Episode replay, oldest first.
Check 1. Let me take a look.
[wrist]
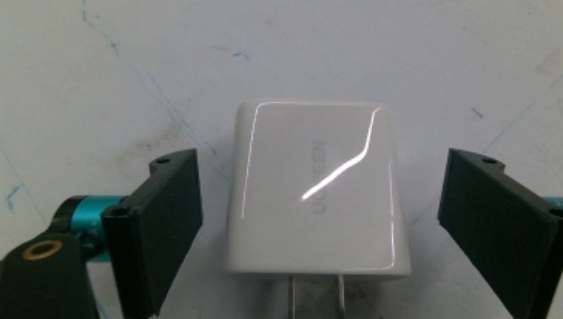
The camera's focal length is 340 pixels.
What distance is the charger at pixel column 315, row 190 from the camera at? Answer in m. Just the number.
0.089
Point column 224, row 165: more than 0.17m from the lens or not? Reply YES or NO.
NO.
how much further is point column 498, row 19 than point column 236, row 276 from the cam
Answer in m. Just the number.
0.064
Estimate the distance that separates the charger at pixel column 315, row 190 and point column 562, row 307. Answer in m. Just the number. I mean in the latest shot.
0.088
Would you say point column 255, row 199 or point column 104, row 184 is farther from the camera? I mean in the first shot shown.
point column 104, row 184
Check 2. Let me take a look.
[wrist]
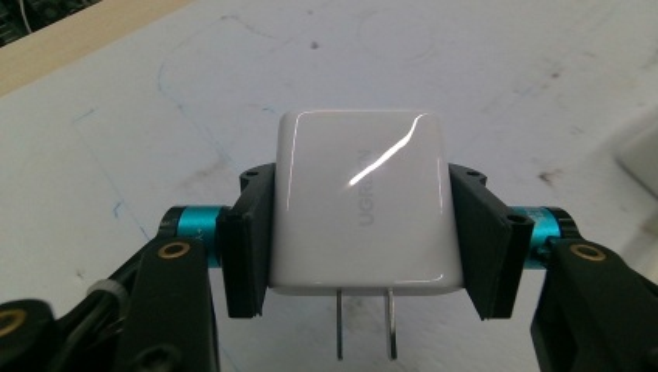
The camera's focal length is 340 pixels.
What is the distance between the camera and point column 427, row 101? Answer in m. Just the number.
0.196
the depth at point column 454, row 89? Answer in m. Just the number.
0.200
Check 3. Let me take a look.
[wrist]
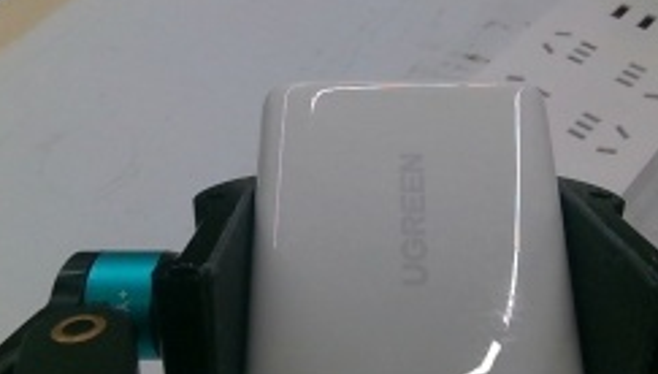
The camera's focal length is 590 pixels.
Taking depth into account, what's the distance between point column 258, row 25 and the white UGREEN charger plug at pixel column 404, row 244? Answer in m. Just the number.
0.310
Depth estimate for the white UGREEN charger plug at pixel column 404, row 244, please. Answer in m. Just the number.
0.080
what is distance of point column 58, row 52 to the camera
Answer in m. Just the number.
0.369
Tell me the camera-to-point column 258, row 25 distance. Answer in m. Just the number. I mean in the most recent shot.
0.367
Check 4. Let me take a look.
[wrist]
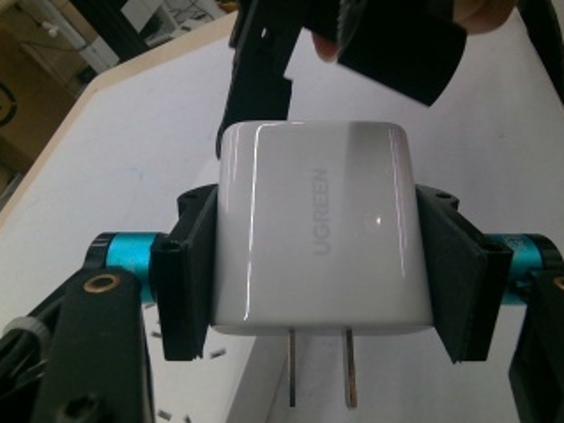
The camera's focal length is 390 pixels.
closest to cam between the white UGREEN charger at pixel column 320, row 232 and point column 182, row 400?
white UGREEN charger at pixel column 320, row 232
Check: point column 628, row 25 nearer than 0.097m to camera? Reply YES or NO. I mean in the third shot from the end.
NO.
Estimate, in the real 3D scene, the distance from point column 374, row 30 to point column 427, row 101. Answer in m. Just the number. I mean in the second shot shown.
0.067
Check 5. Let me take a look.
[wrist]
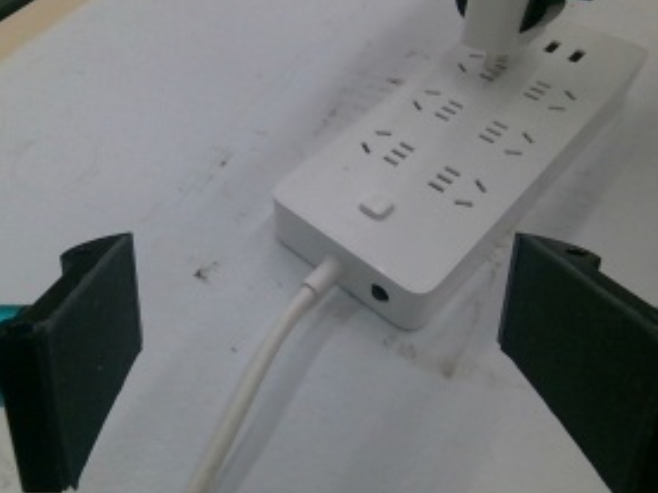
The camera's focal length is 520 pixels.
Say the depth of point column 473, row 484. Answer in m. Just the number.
0.191
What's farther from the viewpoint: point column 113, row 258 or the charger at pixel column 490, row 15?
charger at pixel column 490, row 15
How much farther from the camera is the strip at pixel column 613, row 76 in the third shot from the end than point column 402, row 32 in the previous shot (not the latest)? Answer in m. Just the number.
0.187
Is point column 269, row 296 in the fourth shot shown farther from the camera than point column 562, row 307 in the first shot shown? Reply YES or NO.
NO.
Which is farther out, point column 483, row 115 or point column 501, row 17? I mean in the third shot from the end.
point column 501, row 17
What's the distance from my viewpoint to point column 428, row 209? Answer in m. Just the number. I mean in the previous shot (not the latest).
0.082
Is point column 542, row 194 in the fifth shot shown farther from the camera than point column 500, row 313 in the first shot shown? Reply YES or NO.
YES.
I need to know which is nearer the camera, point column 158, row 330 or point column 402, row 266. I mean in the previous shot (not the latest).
point column 402, row 266
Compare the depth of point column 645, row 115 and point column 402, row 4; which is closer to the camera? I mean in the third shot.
point column 645, row 115
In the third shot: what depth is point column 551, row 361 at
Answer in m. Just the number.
0.075
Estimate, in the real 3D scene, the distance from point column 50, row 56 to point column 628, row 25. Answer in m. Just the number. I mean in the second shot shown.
0.386
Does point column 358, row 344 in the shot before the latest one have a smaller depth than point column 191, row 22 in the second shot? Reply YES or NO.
YES.
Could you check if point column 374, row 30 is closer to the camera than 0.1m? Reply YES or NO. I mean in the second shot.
NO.
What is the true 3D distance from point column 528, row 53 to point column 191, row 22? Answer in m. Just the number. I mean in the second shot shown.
0.224
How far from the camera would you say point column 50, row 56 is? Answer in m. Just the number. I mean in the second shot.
0.224
